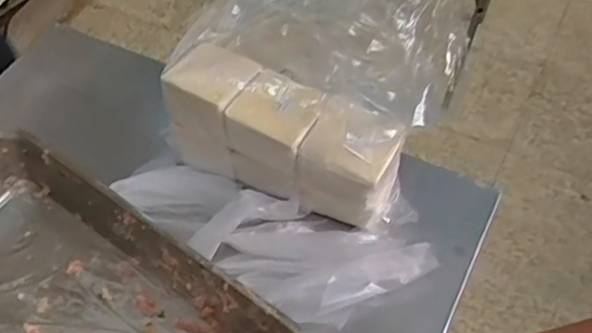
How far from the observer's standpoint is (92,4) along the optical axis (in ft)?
7.730

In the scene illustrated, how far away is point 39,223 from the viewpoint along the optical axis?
731mm

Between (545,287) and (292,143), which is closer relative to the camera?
(292,143)

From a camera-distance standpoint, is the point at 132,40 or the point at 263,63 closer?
the point at 263,63

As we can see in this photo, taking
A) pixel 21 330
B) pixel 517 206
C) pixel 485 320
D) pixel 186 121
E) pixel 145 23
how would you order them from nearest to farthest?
pixel 21 330
pixel 186 121
pixel 485 320
pixel 517 206
pixel 145 23

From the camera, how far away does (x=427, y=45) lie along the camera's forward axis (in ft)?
2.154

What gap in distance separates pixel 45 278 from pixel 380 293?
15.43 inches

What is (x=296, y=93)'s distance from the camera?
689 millimetres

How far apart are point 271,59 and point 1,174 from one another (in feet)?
1.206

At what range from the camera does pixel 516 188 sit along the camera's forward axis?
6.802 ft

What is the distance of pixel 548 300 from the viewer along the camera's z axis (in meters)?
1.812

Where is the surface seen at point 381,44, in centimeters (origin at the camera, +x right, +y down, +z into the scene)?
(10.6, -15.2, 78.7)

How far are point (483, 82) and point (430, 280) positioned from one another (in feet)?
6.171

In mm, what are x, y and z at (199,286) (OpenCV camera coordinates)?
(-105, 131, 640)

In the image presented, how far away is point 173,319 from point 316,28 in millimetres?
385

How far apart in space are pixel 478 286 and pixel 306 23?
1.289 meters

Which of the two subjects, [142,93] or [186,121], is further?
[142,93]

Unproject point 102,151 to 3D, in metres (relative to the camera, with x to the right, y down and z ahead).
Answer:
(-0.336, -0.025, 1.026)

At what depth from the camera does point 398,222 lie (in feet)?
2.494

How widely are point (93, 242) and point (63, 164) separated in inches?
4.00

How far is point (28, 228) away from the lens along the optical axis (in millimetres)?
728

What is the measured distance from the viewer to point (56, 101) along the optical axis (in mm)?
1000

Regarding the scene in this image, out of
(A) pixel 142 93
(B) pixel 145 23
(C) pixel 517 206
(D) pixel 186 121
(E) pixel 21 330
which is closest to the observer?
(E) pixel 21 330
